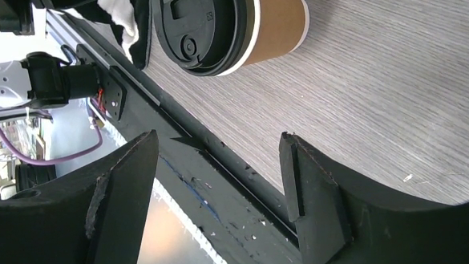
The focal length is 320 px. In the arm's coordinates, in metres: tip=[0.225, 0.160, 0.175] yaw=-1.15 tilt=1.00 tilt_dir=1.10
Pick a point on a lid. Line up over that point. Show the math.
Lid: at (200, 10)
Spot straight below the gripper: (356, 103)
Offset right in the image ≈ -0.062 m
Offset up in the image ≈ 0.069 m
Image right, in the arm's axes = (cos(yaw), sin(yaw)) = (cos(-1.15), sin(-1.15)) = (0.408, -0.913)
Image up, in the arm's axes = (-sin(yaw), cos(yaw)) = (0.913, 0.408)
Move = offset right × image right + offset up × image up = -0.062 × (0.408, -0.913) + 0.069 × (0.913, 0.408) = (0.038, 0.085) m
Target = tip + move = (0.225, 0.160) + (0.038, 0.085) = (0.263, 0.245) m
Length of the move = √(0.038² + 0.085²) = 0.093 m
Lined up to begin with (within 0.02 m)? 0.093 ≥ 0.02, so no
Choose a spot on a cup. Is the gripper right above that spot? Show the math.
Cup: at (224, 18)
Spot straight below the gripper: (356, 103)
Offset right in the image ≈ -0.046 m
Offset up in the image ≈ 0.063 m
Image right, in the arm's axes = (cos(yaw), sin(yaw)) = (cos(-1.15), sin(-1.15)) = (0.408, -0.913)
Image up, in the arm's axes = (-sin(yaw), cos(yaw)) = (0.913, 0.408)
Move = offset right × image right + offset up × image up = -0.046 × (0.408, -0.913) + 0.063 × (0.913, 0.408) = (0.039, 0.068) m
Target = tip + move = (0.225, 0.160) + (0.039, 0.068) = (0.264, 0.228) m
Length of the move = √(0.039² + 0.068²) = 0.078 m
Lined up (within 0.02 m)? 0.078 ≥ 0.02, so no
